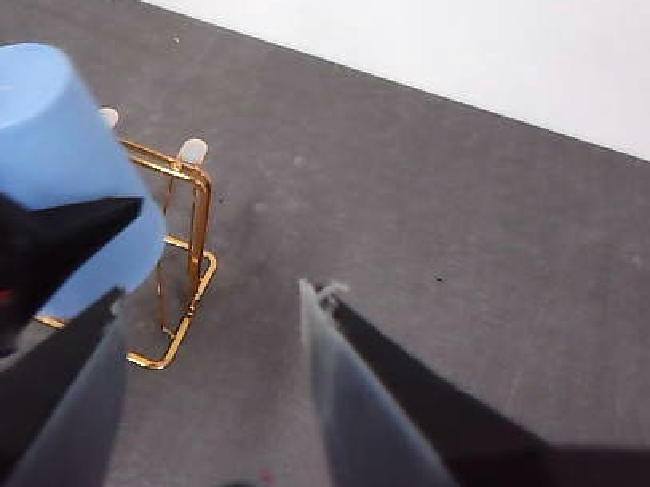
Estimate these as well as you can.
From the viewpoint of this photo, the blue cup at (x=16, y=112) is 28.3 centimetres away.
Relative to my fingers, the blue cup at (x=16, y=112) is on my left.
